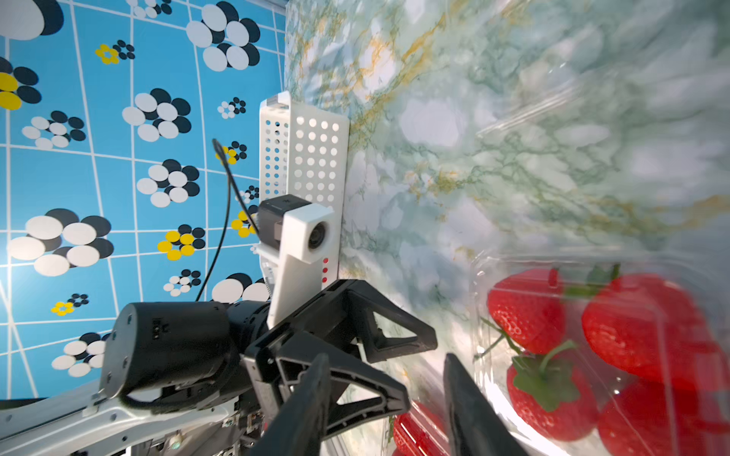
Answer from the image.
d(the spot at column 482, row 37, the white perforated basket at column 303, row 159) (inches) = 8.7
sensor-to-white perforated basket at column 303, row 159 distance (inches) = 12.5
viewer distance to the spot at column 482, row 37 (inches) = 6.9
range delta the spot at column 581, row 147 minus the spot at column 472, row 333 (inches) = -2.3
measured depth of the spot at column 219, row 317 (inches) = 8.4
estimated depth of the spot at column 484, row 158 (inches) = 7.0
